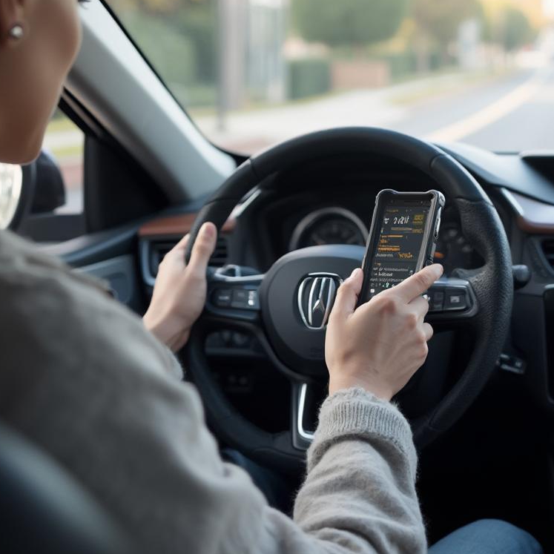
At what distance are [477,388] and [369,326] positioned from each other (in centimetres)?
55

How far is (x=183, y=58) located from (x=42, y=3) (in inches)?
839

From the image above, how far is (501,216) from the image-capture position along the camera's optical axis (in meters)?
2.63

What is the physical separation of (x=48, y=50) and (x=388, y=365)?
2.31 feet

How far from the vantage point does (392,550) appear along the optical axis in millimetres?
1217

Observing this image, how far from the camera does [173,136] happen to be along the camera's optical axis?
3164 mm

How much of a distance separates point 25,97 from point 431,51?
72.3 feet

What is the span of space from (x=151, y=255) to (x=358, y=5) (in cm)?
1985

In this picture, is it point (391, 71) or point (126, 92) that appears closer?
point (126, 92)

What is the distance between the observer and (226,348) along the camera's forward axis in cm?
265

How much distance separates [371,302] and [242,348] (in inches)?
42.1

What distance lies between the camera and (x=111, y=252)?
3.07 m

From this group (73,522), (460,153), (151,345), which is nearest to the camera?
(73,522)

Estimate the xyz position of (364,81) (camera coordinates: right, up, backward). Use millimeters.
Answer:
(1960, 4385, -22661)

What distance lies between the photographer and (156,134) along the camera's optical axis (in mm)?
3131

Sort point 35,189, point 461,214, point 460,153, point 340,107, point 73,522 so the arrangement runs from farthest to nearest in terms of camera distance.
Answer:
point 340,107 → point 35,189 → point 460,153 → point 461,214 → point 73,522

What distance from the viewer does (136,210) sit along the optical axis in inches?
131

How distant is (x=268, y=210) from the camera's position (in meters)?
2.77

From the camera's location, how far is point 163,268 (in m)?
2.31

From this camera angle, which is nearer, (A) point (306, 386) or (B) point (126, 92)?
(A) point (306, 386)

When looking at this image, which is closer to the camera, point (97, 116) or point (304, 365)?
point (304, 365)

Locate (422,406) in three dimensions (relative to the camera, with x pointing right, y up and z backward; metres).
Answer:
(0.32, -0.28, -2.23)

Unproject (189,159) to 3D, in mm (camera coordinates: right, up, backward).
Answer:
(-279, 377, -3231)
